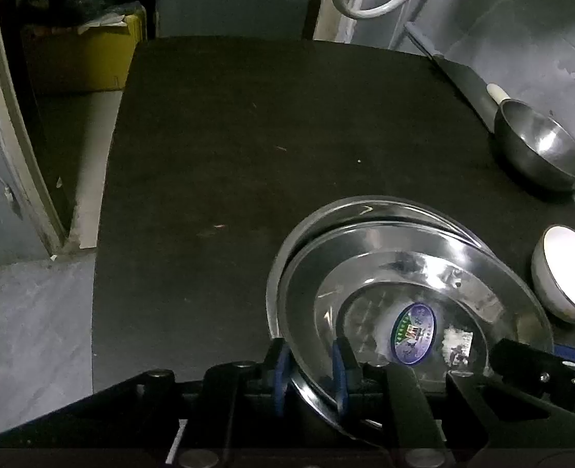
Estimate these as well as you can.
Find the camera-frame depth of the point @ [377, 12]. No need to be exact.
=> 60 cm
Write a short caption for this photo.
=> Nested metal bowls on a dark table, seen past a robot gripper.
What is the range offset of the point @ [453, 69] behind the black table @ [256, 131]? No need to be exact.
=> 15 cm
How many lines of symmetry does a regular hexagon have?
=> A regular hexagon has six lines of symmetry.
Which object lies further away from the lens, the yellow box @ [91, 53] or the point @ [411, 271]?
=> The yellow box
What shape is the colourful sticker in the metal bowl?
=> Oval or round
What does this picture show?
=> Shiny metal bowls, one resting in another, sit on a dark tabletop behind black gripper fingers, with more dishes at the right edge.
